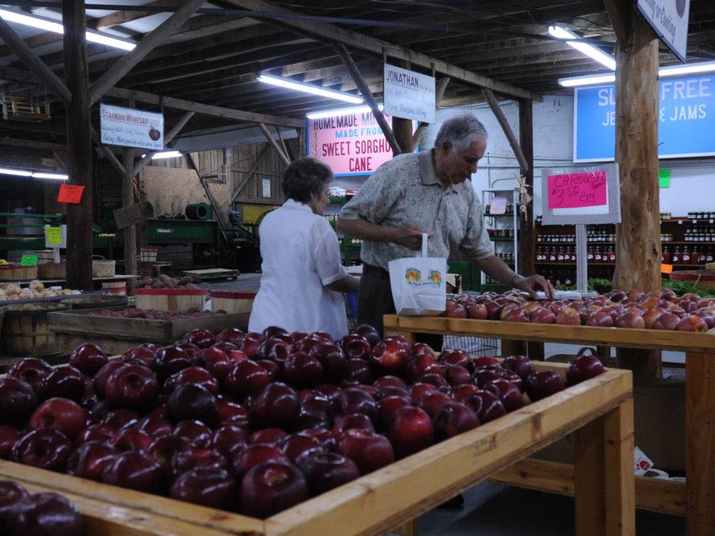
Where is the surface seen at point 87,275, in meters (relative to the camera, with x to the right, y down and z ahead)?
(-2.76, 0.08, 7.17)

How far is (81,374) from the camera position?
5.53 feet

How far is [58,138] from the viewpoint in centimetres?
1912

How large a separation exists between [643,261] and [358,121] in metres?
10.8

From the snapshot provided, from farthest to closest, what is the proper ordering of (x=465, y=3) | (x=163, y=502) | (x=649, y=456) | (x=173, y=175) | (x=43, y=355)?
(x=173, y=175) → (x=465, y=3) → (x=43, y=355) → (x=649, y=456) → (x=163, y=502)

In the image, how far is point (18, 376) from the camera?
5.32 ft

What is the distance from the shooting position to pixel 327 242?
3477 millimetres

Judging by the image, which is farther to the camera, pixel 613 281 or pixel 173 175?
pixel 173 175

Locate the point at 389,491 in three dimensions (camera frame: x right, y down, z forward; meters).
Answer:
(0.05, 0.33, 1.03)

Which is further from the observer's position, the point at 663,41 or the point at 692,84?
the point at 692,84

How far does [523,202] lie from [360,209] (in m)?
10.5

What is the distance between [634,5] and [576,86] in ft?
35.1

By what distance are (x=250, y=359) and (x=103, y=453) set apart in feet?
2.24

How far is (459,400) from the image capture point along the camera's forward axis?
57.8 inches

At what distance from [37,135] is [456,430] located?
20328 mm

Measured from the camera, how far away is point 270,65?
456 inches

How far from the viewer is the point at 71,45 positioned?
6786 mm

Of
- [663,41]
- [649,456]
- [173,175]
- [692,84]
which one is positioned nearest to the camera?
[649,456]

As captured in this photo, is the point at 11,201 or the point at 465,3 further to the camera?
the point at 11,201

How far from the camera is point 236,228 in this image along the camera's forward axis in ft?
61.2

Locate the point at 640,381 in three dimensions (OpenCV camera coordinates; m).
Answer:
(1.34, 0.53, 3.25)

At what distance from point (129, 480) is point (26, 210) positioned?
18.5 metres

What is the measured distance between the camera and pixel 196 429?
123cm
